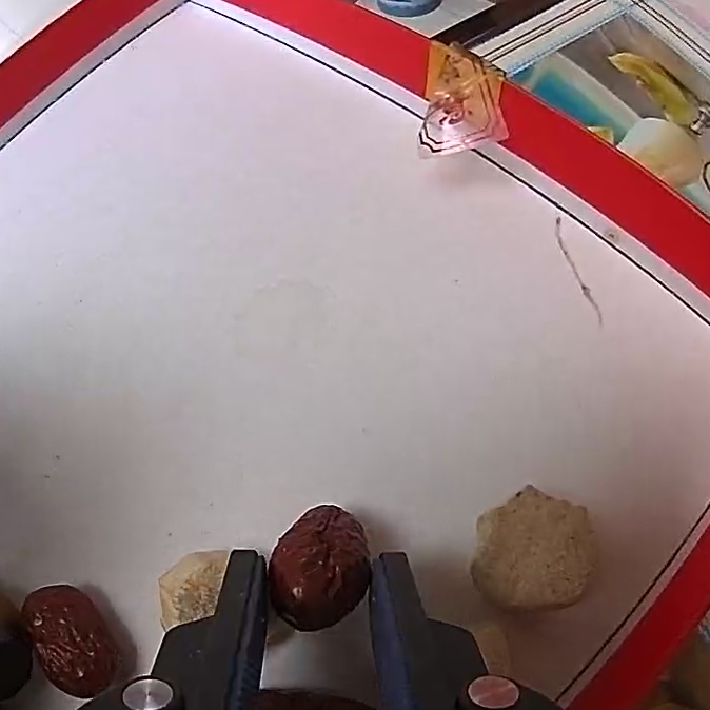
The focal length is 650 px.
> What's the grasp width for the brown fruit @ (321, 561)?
To fit around the brown fruit @ (321, 561), the fingers should spread 2.3 cm.
